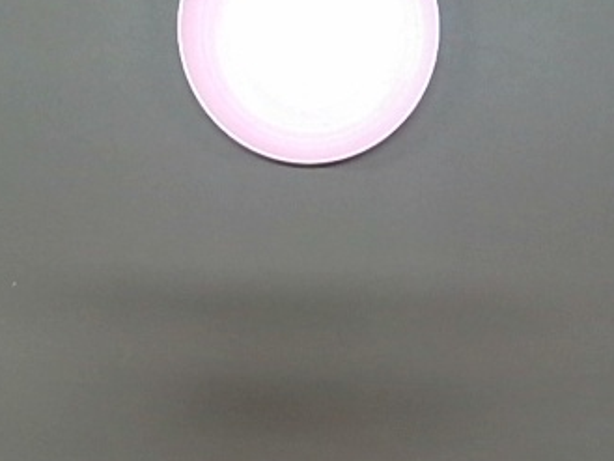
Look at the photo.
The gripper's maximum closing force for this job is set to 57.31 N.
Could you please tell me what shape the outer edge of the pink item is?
Its visible edge is curved and looks like part of a circle.
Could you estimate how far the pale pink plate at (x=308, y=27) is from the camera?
around 22.3 in
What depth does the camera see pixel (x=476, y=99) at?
around 22.8 in
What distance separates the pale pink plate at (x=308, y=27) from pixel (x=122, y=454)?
around 15.6 in
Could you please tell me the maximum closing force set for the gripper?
The maximum closing force is set to 57.31 N.
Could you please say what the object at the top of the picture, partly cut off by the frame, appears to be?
It appears to be a plate.
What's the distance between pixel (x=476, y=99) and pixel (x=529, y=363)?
around 8.8 in
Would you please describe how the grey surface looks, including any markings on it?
The grey surface looks mostly plain, with soft, blurry darker bands across its lower part.
